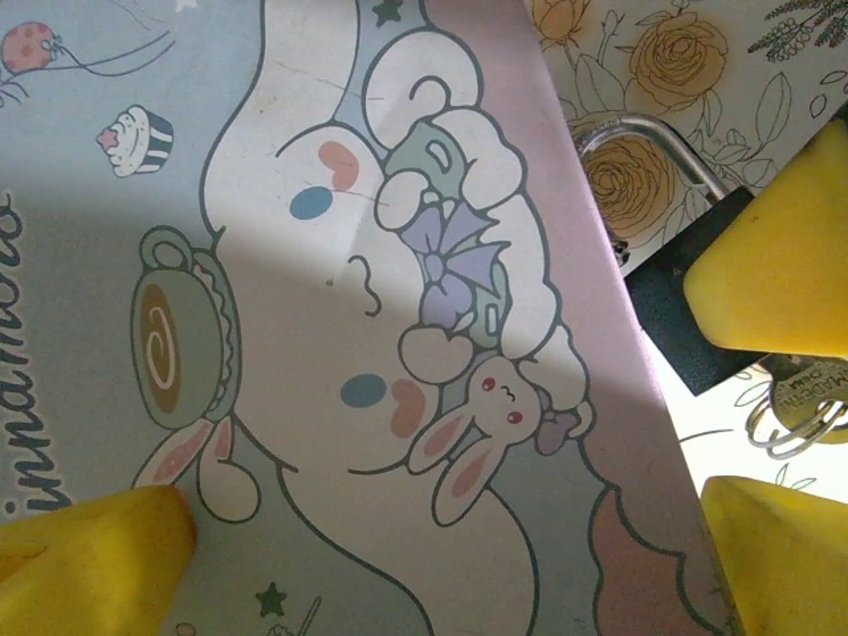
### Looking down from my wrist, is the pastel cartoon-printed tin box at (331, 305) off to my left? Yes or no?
Yes

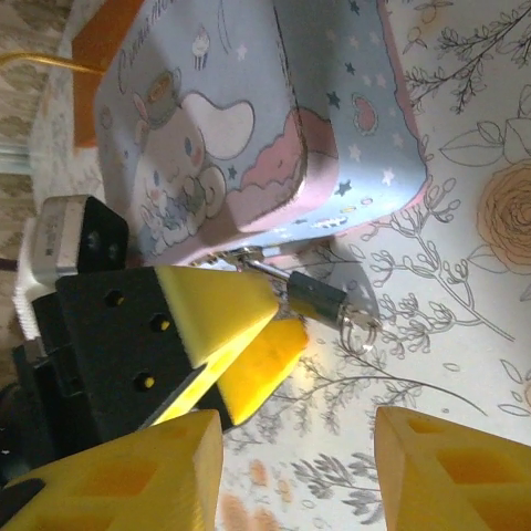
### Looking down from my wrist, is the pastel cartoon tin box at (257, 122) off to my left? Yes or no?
Yes

